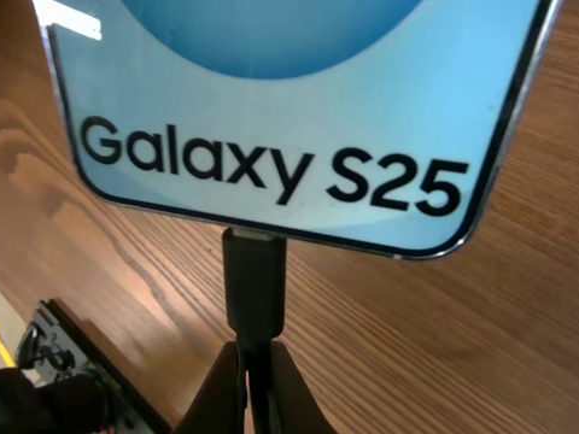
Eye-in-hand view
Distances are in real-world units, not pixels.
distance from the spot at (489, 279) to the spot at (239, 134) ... 310 millimeters.
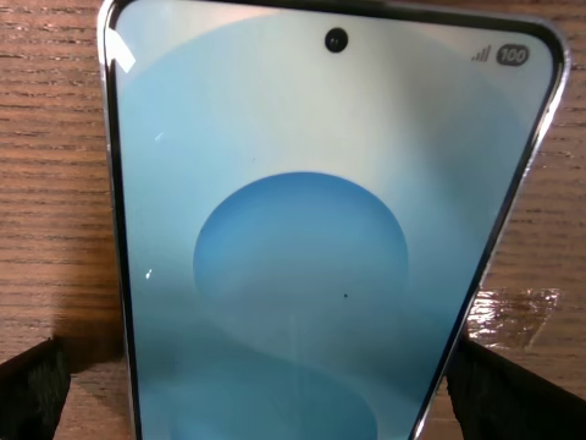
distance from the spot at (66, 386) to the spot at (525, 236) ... 109 millimeters.
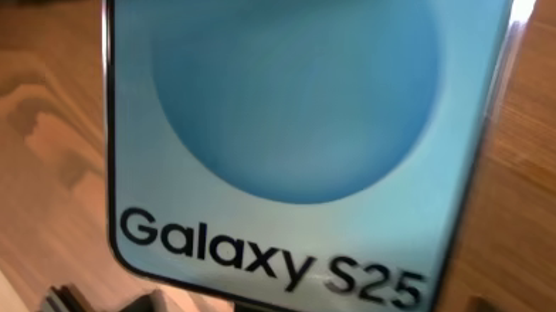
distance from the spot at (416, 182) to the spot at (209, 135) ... 40 millimeters.
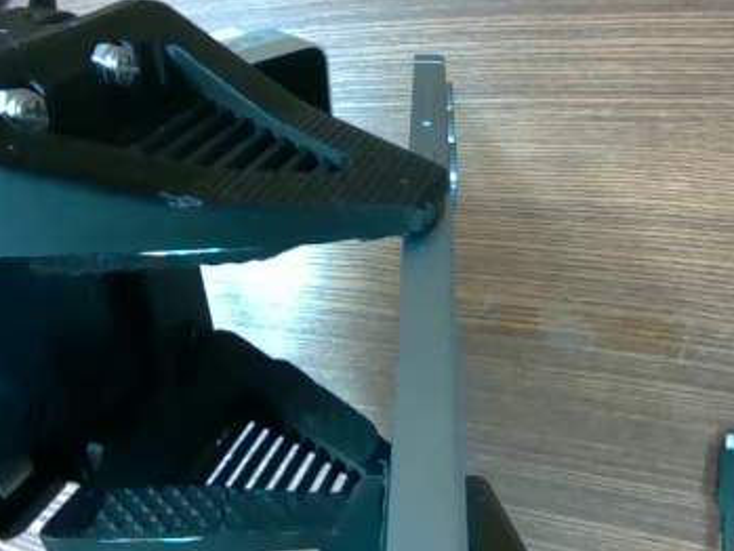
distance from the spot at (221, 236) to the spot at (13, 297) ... 56 millimeters.
